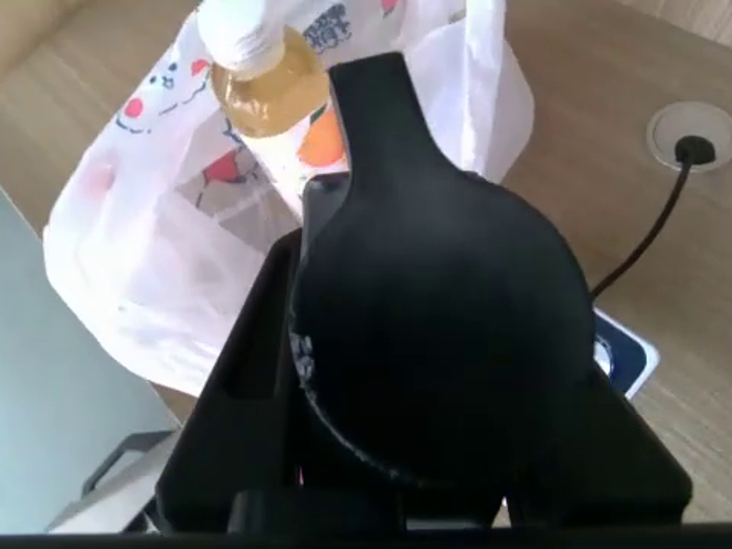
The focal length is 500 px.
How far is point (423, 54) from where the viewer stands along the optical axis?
345 mm

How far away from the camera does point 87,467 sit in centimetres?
109.2

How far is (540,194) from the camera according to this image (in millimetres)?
372

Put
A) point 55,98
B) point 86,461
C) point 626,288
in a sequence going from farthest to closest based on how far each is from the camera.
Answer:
point 86,461 → point 55,98 → point 626,288

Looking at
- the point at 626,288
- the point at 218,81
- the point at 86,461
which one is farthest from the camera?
the point at 86,461

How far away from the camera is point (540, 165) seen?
0.38 m

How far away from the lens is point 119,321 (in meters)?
0.28

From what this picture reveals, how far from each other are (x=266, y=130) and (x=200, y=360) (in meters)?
0.14

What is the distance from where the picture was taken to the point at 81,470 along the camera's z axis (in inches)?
42.95

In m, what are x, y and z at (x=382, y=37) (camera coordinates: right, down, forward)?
(0.011, -0.169, 0.356)

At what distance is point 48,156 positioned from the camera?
0.48 metres

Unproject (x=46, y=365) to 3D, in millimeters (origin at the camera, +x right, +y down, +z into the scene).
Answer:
(-808, 229, 1212)

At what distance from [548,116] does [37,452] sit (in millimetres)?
1285

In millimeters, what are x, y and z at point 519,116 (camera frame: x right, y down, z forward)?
(104, -108, 347)

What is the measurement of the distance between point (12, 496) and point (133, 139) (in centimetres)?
120.8

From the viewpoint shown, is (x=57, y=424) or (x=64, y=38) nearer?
(x=64, y=38)

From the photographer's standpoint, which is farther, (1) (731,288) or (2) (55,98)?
(2) (55,98)

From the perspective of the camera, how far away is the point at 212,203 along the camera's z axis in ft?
1.28

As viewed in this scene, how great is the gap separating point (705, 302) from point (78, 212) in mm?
382

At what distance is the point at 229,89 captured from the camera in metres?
0.26

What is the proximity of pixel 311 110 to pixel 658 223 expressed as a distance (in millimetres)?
245

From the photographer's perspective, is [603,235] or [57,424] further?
[57,424]

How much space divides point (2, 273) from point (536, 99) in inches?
59.12
